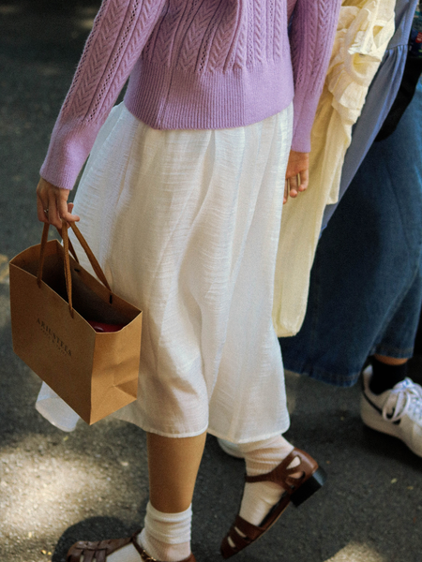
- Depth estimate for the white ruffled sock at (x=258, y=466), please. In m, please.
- Approximately 1.98 metres.
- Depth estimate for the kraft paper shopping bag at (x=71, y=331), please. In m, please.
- Approximately 1.60 metres.
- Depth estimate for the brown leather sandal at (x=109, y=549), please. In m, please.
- Approximately 1.92 metres.
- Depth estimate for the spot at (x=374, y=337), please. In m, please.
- Approximately 2.21 metres.
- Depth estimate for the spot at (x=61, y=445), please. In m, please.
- Approximately 2.22 metres.
